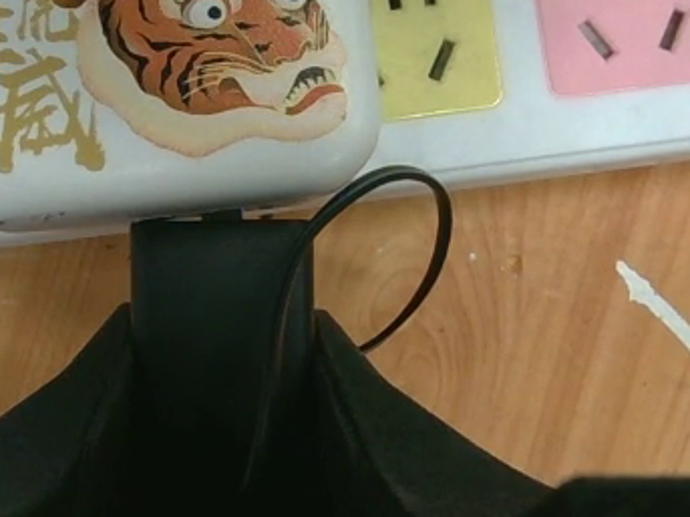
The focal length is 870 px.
pixel (536, 186) depth value: 7 inches.
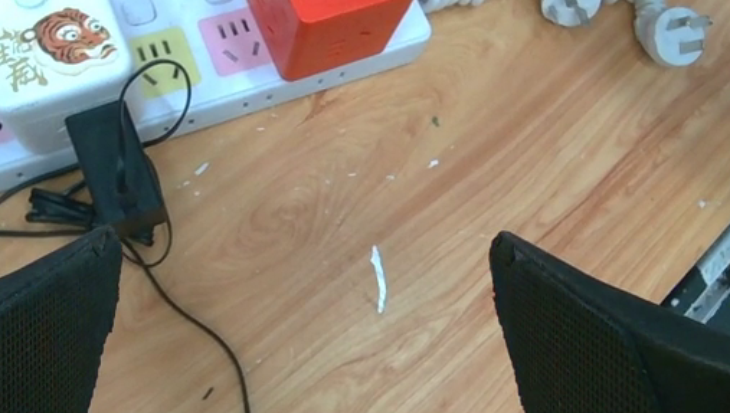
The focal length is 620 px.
pixel (602, 235) depth value: 14 inches.
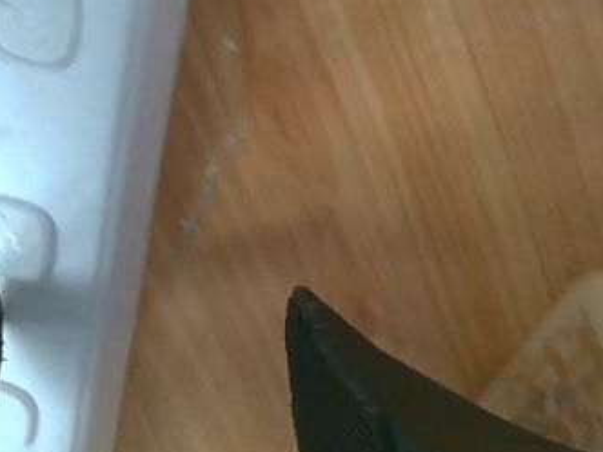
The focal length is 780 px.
pixel (218, 285) depth value: 7 inches.
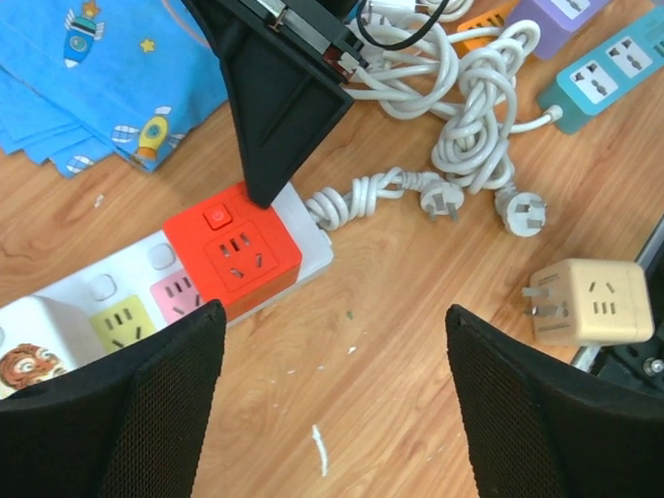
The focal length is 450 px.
pixel (51, 374) depth value: 9 inches.
